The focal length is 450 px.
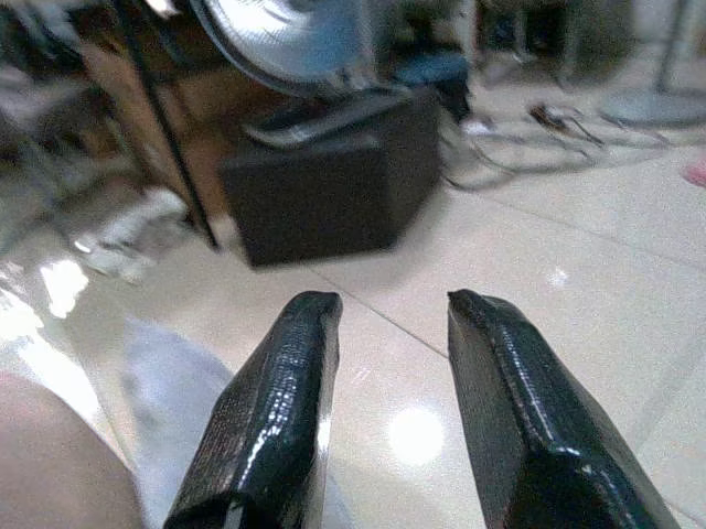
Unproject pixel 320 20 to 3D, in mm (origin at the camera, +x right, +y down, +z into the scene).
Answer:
(-74, -496, 912)

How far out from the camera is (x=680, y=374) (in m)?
0.759

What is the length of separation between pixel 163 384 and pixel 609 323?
0.787 meters

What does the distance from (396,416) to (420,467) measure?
0.322 ft

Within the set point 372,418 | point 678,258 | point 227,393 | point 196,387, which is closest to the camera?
point 227,393

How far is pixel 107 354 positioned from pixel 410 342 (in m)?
0.653

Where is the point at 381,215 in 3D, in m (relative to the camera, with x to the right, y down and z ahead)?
(0.054, -0.112, 1.028)

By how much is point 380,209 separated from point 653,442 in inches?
25.64

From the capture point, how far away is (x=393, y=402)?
782 mm

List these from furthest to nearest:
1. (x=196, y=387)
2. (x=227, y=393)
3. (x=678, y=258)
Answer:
(x=678, y=258)
(x=196, y=387)
(x=227, y=393)

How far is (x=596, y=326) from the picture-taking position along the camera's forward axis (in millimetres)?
851

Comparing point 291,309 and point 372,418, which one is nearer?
point 291,309

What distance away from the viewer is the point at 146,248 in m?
1.244

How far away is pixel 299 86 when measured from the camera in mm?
951

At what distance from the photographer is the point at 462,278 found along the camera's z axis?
0.997m

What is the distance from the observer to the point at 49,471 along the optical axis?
0.374 metres

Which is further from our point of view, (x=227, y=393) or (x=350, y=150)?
(x=350, y=150)

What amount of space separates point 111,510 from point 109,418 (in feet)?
1.833

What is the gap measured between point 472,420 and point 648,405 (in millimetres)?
808

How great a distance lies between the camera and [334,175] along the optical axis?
3.153ft

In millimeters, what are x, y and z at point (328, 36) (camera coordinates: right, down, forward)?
(-60, -471, 930)

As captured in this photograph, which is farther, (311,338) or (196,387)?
(196,387)

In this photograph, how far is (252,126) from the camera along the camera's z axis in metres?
1.032
